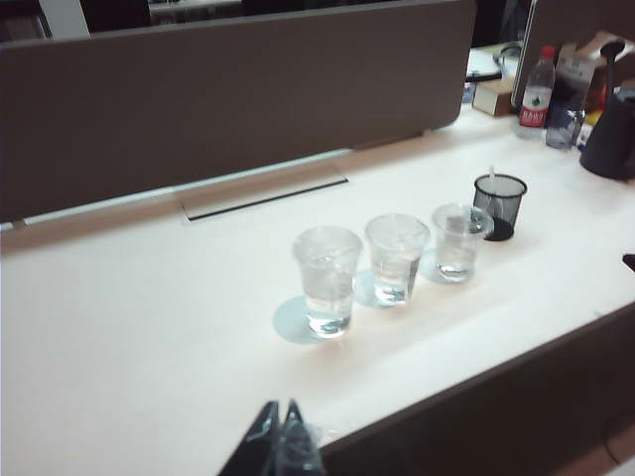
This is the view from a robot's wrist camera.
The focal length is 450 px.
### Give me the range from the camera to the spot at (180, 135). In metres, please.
0.957 meters.

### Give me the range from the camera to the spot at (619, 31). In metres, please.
1.425 meters.

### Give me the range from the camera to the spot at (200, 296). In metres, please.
0.746 meters.

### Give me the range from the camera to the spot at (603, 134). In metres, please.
1.028 meters.

